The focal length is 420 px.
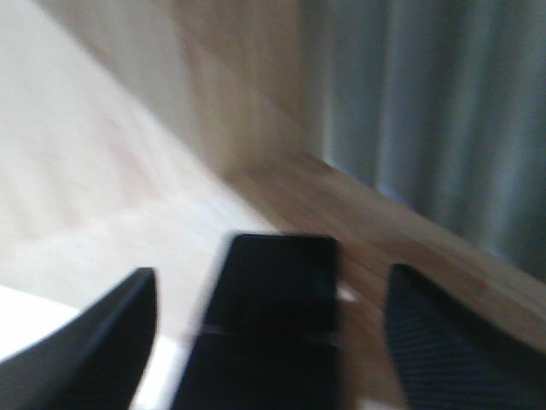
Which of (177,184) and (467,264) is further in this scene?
(177,184)

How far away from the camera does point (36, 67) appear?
26.4 cm

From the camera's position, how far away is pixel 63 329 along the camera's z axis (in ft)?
0.269

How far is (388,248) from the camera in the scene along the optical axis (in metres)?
0.285

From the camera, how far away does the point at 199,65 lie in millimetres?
323

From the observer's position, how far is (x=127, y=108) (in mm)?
305

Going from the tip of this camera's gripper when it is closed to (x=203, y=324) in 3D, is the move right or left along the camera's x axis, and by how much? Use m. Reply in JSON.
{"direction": "left", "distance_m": 0.038}

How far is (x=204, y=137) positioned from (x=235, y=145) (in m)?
0.032

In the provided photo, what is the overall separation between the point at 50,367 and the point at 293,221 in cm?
25.8

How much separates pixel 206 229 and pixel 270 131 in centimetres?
11.9

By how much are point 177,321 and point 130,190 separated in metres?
0.131

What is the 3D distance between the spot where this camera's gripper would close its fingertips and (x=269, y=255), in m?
0.158

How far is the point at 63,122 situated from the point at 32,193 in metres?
0.054

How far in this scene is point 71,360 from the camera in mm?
71

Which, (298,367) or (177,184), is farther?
(177,184)

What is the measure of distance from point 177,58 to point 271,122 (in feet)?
0.351

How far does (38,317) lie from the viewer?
250 millimetres

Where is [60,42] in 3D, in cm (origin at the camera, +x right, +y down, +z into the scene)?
(-13.3, -9.3, 26.6)

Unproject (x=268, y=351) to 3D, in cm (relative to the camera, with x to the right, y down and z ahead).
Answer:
(-0.3, 8.0, 21.1)

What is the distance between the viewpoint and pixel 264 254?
28.0 centimetres

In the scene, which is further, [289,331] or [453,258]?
[453,258]

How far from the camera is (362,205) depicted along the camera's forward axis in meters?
0.336

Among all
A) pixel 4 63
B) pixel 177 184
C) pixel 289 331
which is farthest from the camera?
pixel 177 184

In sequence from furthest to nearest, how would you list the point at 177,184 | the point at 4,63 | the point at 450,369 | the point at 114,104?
1. the point at 177,184
2. the point at 114,104
3. the point at 4,63
4. the point at 450,369

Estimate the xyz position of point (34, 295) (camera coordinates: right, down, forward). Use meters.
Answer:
(-0.150, 0.065, 0.266)

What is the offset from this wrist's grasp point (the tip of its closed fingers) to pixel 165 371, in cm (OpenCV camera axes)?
(-5.4, 6.1, 9.3)

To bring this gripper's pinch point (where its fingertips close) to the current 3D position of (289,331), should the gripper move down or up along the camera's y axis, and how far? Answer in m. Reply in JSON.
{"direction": "down", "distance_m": 0.043}
